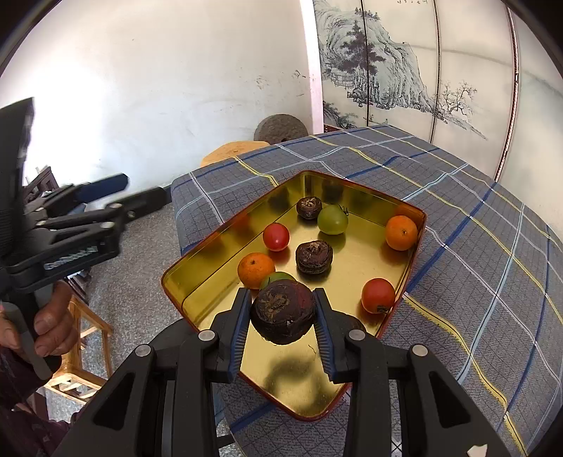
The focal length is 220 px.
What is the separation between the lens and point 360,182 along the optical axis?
348 mm

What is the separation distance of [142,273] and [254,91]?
1470mm

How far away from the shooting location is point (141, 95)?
99.6cm

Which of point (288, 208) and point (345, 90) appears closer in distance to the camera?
point (288, 208)

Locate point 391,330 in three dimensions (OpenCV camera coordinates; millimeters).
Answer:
(102, 84, 166)

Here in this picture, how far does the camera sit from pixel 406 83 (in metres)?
0.814

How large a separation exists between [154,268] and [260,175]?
3.401ft

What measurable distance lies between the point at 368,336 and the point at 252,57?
1746 mm

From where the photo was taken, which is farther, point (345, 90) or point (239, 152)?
point (345, 90)

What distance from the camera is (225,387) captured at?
14.7 centimetres

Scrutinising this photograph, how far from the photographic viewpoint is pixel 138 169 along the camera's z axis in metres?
1.309

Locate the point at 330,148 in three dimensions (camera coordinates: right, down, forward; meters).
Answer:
(0.114, -0.204, 0.451)

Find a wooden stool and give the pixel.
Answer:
(75, 368)

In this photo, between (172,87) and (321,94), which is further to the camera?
(321,94)

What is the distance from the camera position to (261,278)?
20.1 cm

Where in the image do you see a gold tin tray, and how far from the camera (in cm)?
(218, 292), 21.9 cm

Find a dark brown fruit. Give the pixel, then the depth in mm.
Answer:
(283,311), 100 mm

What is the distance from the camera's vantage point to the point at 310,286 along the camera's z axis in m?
0.215

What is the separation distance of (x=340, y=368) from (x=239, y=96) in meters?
1.698

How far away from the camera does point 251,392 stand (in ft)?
0.470
